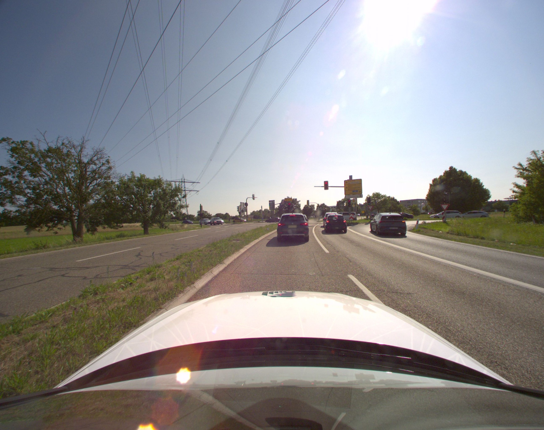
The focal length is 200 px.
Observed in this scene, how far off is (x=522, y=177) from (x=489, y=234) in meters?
11.8

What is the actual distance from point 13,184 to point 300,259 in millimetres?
16149

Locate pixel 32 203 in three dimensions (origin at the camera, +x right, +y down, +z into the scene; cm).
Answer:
(-1556, -63, 1302)

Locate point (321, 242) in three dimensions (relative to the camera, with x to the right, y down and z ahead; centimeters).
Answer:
(236, 149, 1065)

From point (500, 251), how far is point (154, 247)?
14.5 metres

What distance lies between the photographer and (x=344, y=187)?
1296 inches

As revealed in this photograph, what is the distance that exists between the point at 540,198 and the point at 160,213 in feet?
105

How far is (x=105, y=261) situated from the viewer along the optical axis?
23.1ft

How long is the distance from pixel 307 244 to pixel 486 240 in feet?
31.0

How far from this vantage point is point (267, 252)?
822 centimetres

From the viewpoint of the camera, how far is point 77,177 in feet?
47.5

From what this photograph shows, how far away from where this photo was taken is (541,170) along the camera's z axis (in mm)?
16853

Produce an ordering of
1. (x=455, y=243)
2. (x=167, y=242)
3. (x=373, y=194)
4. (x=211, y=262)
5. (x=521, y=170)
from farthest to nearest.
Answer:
(x=373, y=194) > (x=521, y=170) > (x=167, y=242) > (x=455, y=243) > (x=211, y=262)

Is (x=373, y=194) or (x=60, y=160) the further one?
(x=373, y=194)

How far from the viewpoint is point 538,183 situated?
56.3 ft

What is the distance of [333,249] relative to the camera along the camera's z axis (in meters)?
8.75

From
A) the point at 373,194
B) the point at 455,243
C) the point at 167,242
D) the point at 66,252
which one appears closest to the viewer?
the point at 66,252

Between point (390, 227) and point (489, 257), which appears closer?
point (489, 257)

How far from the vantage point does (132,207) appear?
17356mm

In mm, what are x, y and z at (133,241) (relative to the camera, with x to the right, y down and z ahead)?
(-8851, 1713, 12664)

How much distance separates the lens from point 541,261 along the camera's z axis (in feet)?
19.8

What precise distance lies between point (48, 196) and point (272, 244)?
52.4 ft

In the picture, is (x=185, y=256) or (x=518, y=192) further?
(x=518, y=192)
